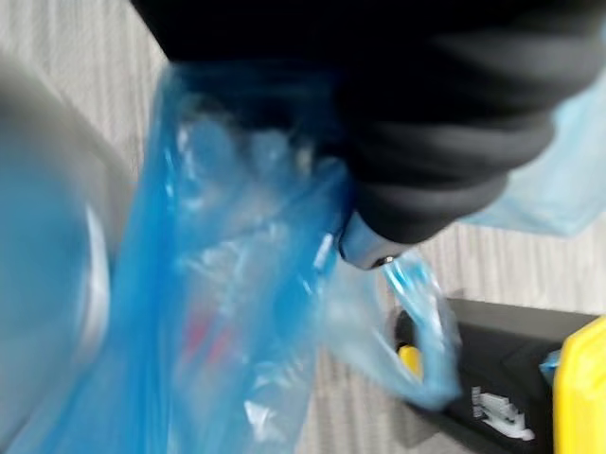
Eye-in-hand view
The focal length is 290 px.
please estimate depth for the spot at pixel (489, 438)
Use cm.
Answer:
roughly 53.8 cm
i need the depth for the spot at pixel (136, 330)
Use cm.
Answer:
roughly 13.3 cm
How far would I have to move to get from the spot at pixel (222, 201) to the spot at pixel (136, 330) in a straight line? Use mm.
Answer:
roughly 76 mm
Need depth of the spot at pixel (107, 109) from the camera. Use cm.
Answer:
roughly 49.0 cm
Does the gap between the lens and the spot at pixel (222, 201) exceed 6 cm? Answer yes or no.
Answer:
yes
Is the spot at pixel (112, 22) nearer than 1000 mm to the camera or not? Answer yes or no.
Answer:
yes
